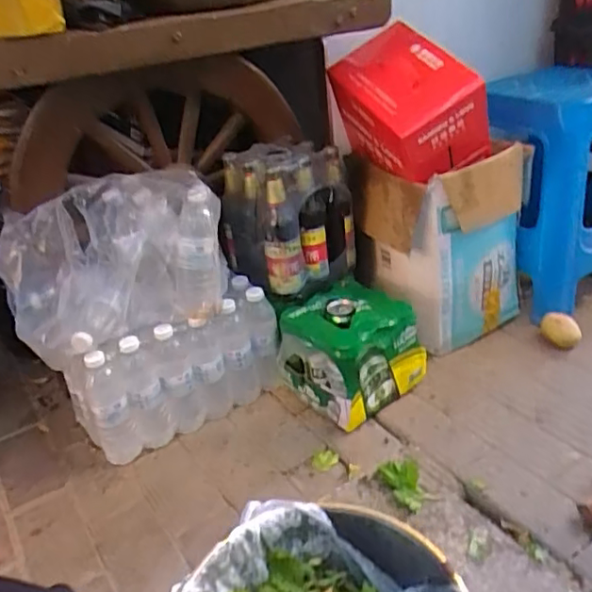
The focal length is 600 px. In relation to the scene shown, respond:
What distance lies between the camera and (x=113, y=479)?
1027 mm

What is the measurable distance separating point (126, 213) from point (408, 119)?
0.586 metres

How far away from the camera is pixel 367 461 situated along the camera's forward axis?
99.6 centimetres

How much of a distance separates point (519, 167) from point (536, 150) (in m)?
0.138

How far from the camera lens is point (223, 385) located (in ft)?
3.651

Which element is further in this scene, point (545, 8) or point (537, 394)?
point (545, 8)

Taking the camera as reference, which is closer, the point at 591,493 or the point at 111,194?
the point at 591,493

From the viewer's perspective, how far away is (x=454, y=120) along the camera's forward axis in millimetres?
1004

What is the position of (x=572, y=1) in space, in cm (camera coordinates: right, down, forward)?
(61.7, -65.7, 132.9)

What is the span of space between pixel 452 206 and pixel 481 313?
0.283m

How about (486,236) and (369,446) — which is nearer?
(369,446)

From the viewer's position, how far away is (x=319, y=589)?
1.910 feet

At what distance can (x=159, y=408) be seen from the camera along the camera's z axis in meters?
1.061

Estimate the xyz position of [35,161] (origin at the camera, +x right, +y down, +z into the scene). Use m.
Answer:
(-0.498, -0.256, 1.138)

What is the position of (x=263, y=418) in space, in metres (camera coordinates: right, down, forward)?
(-0.061, 0.230, 1.125)

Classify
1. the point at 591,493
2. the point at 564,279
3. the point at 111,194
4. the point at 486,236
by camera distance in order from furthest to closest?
the point at 564,279, the point at 486,236, the point at 111,194, the point at 591,493

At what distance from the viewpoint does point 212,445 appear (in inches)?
42.13

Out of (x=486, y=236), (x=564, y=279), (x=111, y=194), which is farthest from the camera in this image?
(x=564, y=279)

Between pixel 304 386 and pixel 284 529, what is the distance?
1.734 ft

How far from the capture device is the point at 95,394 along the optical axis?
3.181 feet

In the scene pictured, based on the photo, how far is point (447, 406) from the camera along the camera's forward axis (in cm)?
109.9

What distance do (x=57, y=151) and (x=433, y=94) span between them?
710 millimetres

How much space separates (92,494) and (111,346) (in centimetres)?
25.8
